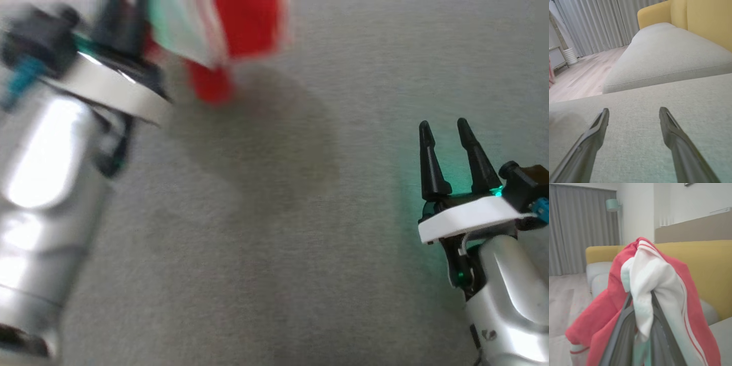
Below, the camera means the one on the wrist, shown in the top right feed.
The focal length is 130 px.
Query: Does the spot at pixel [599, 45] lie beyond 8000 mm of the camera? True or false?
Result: False
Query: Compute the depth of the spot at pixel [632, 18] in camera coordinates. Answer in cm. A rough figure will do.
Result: 322 cm
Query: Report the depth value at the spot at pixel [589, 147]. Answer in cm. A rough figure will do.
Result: 7 cm
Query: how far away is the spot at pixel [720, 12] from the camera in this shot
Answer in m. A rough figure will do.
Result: 0.63 m
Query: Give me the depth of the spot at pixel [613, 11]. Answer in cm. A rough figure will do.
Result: 318 cm
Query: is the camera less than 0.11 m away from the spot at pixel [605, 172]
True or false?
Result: False
